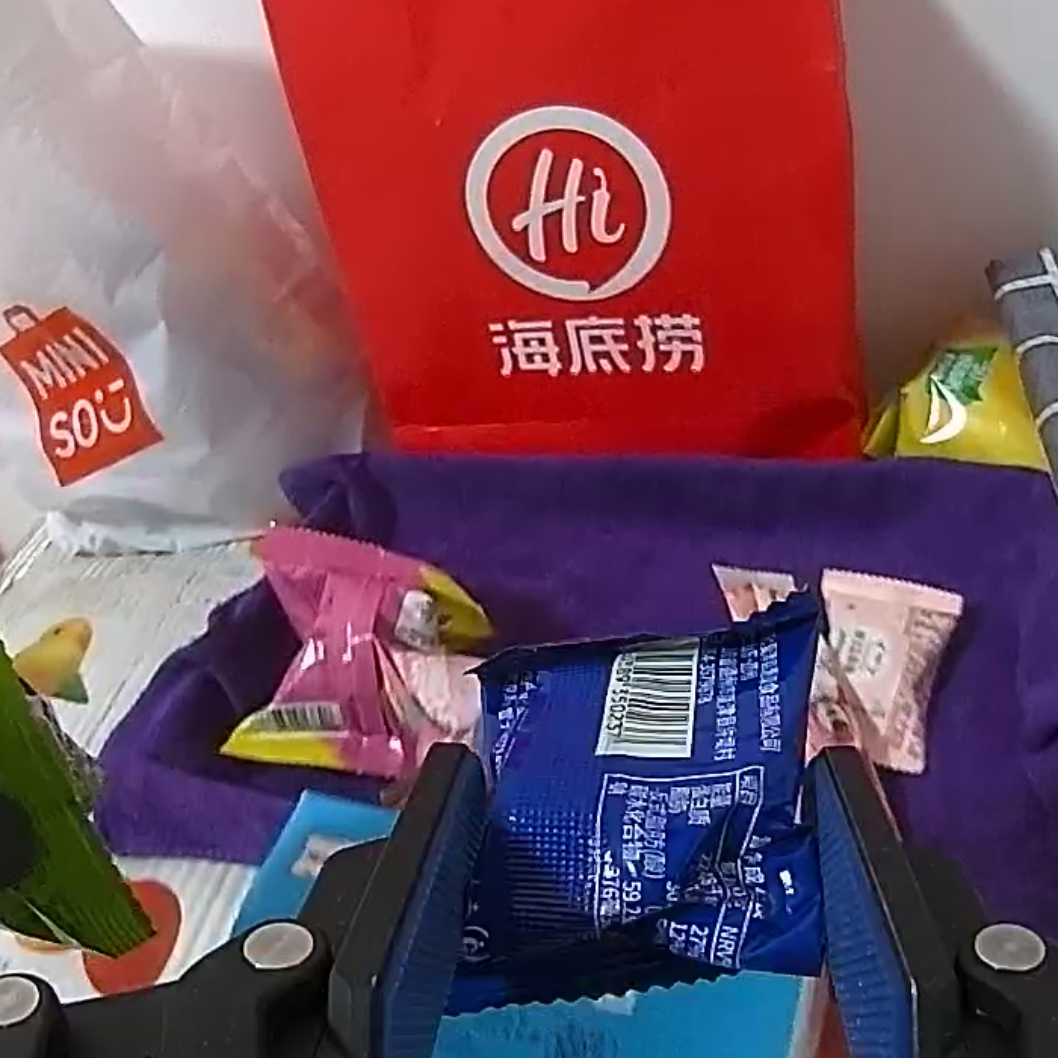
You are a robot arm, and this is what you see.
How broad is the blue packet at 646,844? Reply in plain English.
roughly 40 millimeters
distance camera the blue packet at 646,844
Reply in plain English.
About 109 millimeters.
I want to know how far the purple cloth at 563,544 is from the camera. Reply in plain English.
The depth is 427 millimeters.
